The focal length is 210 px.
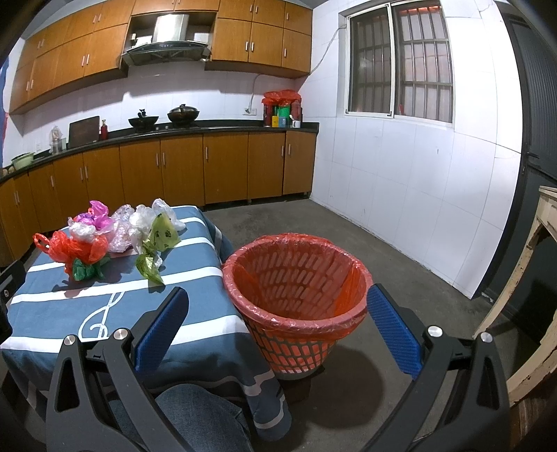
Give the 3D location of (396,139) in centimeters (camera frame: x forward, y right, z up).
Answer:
(130.2, 85.9, 62.8)

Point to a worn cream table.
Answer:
(546, 212)

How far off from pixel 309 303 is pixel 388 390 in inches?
19.11

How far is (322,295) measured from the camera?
520mm

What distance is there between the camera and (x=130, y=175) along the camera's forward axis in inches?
57.85

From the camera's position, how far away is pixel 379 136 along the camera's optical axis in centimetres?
143.9

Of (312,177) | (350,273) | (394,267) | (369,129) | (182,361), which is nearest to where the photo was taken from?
(182,361)

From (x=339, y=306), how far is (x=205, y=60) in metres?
2.454

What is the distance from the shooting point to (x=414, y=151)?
119.2 cm

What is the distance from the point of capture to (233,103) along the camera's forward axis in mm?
2100

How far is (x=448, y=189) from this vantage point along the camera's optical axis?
1.010 metres

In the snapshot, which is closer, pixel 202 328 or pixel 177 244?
pixel 202 328

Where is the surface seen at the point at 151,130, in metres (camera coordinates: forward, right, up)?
(1.621, -1.190, 0.893)

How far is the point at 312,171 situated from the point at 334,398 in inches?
83.13

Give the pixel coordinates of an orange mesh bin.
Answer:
[296, 296]

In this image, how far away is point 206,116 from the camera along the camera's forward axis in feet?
6.656

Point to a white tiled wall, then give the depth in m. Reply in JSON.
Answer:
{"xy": [400, 195], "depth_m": 1.368}

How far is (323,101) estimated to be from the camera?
189.8cm

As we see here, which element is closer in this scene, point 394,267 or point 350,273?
point 350,273

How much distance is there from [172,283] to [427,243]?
4.868 ft
